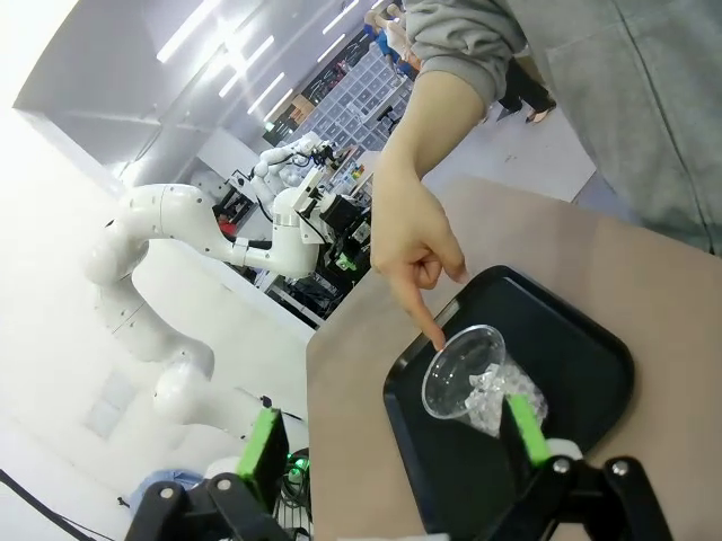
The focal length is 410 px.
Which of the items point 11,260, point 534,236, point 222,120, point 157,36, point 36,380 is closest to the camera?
point 534,236

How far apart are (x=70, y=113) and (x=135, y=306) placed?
2.168 metres

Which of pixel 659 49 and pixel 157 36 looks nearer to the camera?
pixel 659 49

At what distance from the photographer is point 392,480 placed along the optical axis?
1.537 ft

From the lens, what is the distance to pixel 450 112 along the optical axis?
1.367ft

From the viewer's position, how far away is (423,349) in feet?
1.967

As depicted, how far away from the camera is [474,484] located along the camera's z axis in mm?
367

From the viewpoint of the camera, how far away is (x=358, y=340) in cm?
79.9

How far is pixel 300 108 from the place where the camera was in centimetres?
568.8

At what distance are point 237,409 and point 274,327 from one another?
1129mm

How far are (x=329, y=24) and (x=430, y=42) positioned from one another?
623.2 cm

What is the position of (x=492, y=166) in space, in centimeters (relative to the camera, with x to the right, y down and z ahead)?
(101.0, -91.9, 291.7)

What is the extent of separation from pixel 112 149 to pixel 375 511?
3610mm

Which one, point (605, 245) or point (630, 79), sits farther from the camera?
point (605, 245)

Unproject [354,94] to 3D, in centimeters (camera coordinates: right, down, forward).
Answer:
(-10.4, -302.4, 590.6)

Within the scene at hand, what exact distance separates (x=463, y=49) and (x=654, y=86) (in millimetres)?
226

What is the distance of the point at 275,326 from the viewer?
1952mm

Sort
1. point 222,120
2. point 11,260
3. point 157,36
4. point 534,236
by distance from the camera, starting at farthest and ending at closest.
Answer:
point 222,120 > point 157,36 > point 11,260 > point 534,236

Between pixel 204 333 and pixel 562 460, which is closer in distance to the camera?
pixel 562 460

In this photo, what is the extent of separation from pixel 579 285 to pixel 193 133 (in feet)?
17.247

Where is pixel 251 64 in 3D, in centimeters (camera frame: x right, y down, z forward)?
(-140.5, -281.3, 449.9)

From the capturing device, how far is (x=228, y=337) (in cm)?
191.5

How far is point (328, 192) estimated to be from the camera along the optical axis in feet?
2.169
